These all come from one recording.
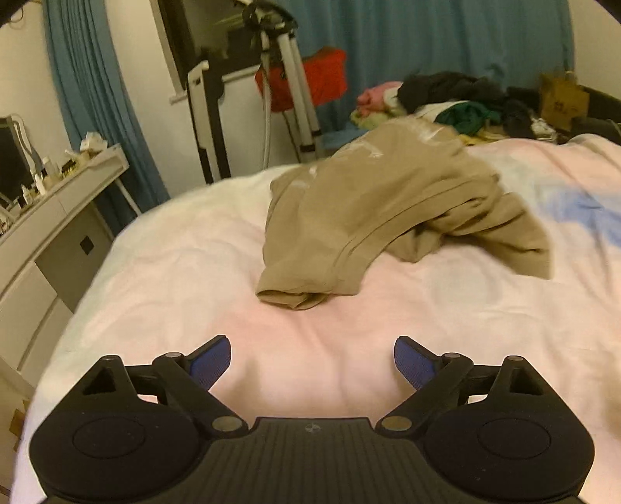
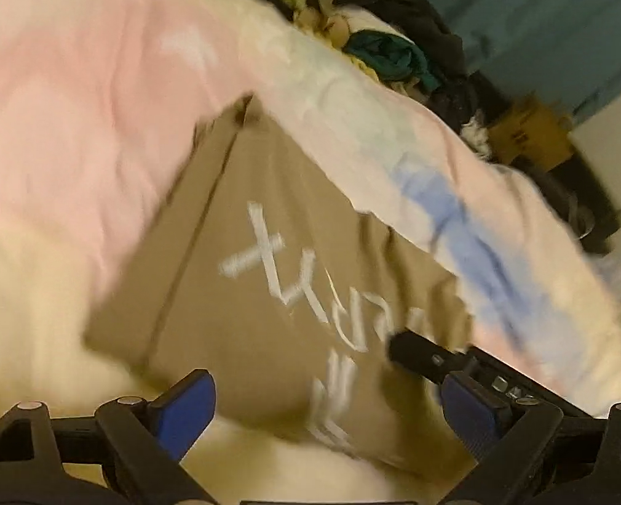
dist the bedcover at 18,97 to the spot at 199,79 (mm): 157
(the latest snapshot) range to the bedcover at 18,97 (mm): 222
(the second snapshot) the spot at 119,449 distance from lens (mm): 76
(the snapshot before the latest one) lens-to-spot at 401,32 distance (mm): 966
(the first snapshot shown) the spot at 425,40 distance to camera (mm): 986
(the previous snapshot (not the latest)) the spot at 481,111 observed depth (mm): 821
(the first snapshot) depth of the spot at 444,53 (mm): 1026
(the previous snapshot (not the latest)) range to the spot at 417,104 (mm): 947
